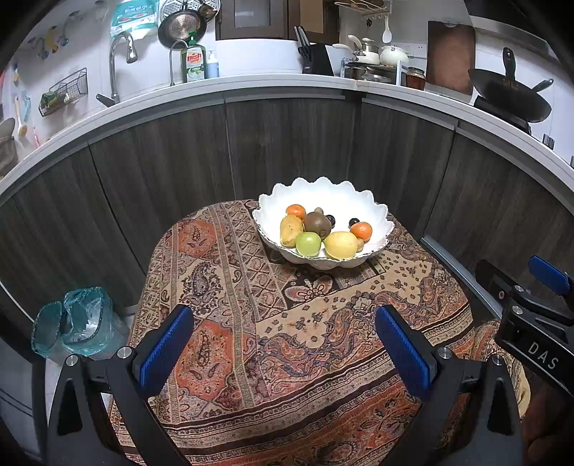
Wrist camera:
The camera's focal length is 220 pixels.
Input: Find the distance between the point at 216,133 and the point at 446,110. Answer in mm. Use a full sentence.
Output: The point at 216,133 and the point at 446,110 sit about 596 mm from each other.
Input: How far from the camera would you say the point at 164,392 is in mm? Use a full sentence.
Output: Along the camera's viewing axis, the point at 164,392 is 218 mm out.
Input: Which is at less depth: the point at 388,419 or the point at 446,110? Use a full sentence.
Output: Of the point at 388,419 and the point at 446,110, the shallower in depth is the point at 388,419.
Input: Relative to the camera, is the point at 412,84 nearer than the point at 285,86? Yes or no?
Output: No.
Input: What distance is there between the point at 164,392 and the point at 285,86 in mm? Use a full sentence.
Output: distance from the point at 164,392 to the point at 285,86 is roughly 737 mm
Input: Between the point at 344,149 and the point at 388,419, how far is it in mm? Use a full sentence.
Output: The estimated distance from the point at 344,149 to the point at 388,419 is 794 mm.
Input: Guess how far the point at 216,133 is from the lens. Answer in mm. Use a full sentence.
Output: The camera sees the point at 216,133 at a depth of 531 mm.
